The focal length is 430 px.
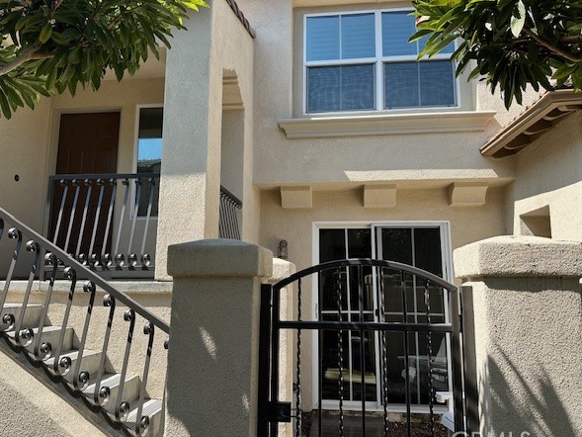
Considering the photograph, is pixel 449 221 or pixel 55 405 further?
pixel 449 221

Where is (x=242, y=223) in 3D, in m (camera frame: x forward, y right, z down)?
(5.89, -0.66, 0.07)

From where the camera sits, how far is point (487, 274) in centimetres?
212

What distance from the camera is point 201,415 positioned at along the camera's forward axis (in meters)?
2.21

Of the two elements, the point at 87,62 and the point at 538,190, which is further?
the point at 538,190

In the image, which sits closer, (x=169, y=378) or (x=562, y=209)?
(x=169, y=378)

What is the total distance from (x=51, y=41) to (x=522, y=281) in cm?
290

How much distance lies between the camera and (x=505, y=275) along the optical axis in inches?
83.4

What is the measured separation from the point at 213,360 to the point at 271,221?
4475 millimetres

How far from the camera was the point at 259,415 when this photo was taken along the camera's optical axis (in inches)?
90.8

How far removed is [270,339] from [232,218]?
11.2 ft

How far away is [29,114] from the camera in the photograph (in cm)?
653

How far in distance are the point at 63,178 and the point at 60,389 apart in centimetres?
270

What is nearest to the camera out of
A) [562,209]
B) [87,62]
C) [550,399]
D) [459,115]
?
[550,399]

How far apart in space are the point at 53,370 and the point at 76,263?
83cm

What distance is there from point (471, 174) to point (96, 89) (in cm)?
496

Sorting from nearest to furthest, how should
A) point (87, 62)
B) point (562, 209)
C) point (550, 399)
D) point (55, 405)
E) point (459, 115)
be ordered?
point (550, 399) → point (87, 62) → point (55, 405) → point (562, 209) → point (459, 115)

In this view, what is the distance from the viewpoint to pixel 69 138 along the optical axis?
278 inches

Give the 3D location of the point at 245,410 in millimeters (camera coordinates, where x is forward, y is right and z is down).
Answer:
(2187, -231, 974)

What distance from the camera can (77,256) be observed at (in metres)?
4.91

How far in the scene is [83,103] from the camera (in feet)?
22.8

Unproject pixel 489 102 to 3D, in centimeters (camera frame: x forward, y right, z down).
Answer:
(609, 279, -163)

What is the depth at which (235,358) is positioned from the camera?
2229 mm
